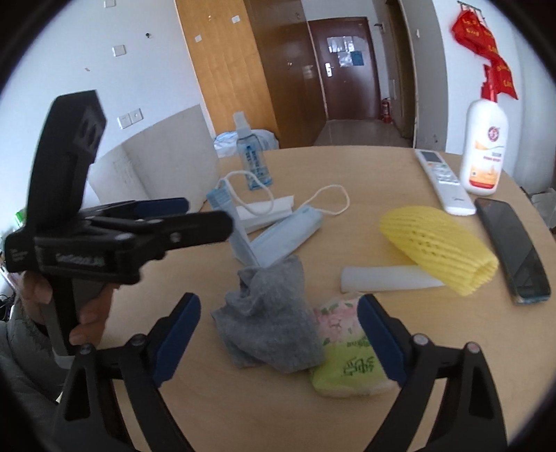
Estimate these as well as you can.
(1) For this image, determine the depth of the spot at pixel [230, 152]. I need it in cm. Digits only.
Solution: 133
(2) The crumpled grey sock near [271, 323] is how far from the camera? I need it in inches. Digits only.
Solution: 5
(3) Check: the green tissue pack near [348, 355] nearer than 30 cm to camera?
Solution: yes
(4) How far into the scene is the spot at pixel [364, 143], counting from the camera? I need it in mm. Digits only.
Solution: 2334
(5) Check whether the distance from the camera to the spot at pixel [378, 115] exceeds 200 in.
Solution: no
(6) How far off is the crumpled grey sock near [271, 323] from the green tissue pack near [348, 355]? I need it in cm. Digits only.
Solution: 5
